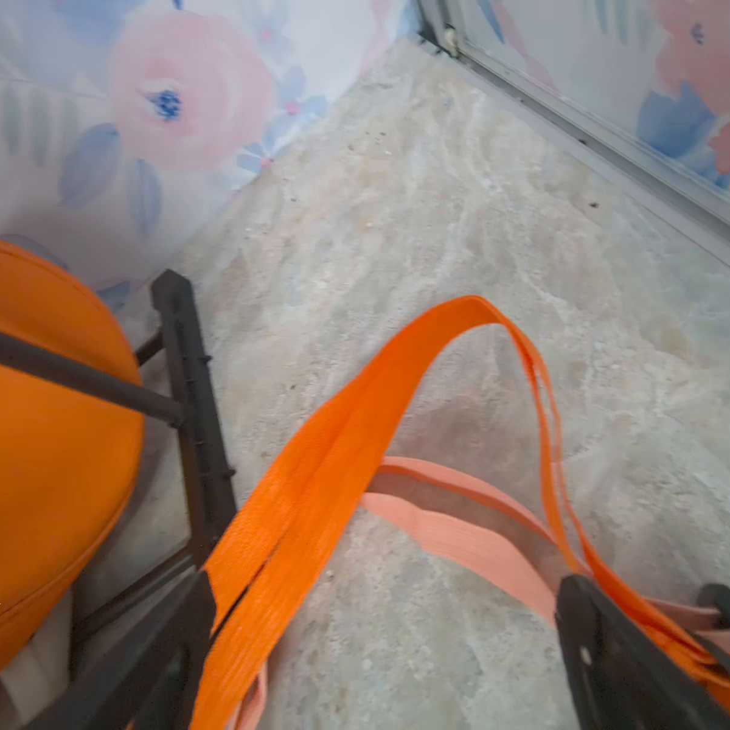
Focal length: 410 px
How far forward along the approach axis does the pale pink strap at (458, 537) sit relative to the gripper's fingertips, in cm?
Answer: 8.5 cm.
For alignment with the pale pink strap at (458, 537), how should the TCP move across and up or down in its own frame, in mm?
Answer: 32 mm right; 75 mm down.
